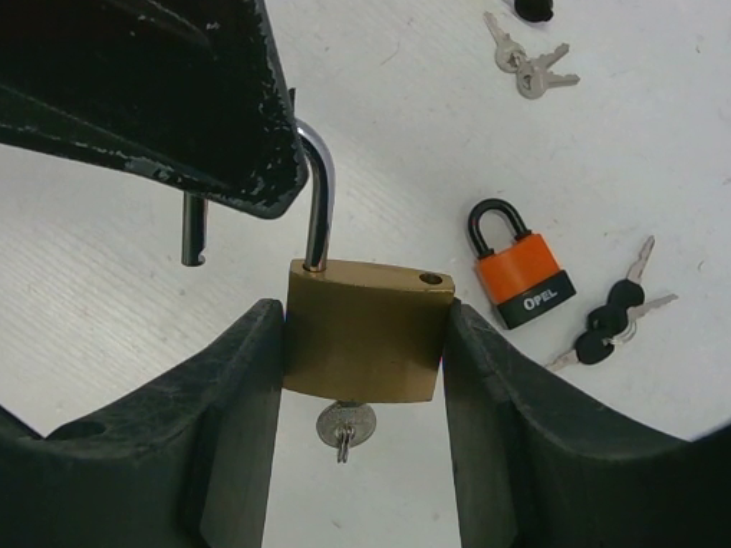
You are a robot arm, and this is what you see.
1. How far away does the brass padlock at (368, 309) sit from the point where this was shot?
about 5.2 in
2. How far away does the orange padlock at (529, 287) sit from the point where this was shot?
about 13.8 in
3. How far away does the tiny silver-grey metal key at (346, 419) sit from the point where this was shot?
about 5.9 in
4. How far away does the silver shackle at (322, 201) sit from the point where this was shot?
about 5.3 in
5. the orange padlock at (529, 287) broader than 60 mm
no
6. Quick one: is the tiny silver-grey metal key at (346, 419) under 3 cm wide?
yes
